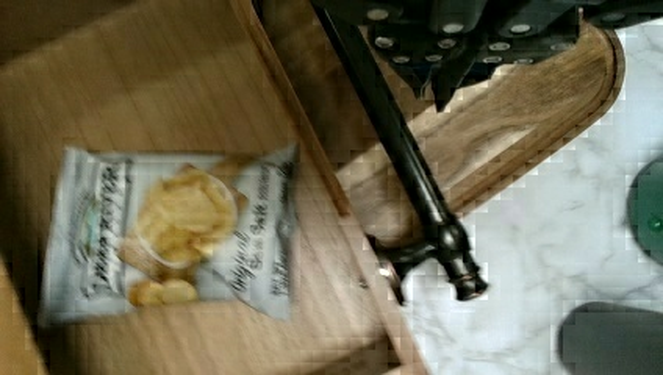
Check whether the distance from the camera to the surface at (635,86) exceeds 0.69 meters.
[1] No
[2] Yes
[1] No
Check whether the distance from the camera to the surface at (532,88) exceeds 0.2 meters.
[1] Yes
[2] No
[1] Yes
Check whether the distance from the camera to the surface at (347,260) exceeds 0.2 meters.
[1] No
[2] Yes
[2] Yes
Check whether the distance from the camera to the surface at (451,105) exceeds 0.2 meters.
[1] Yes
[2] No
[1] Yes
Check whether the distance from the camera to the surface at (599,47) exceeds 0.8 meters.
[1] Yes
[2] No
[2] No
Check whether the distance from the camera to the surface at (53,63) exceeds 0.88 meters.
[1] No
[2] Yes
[1] No
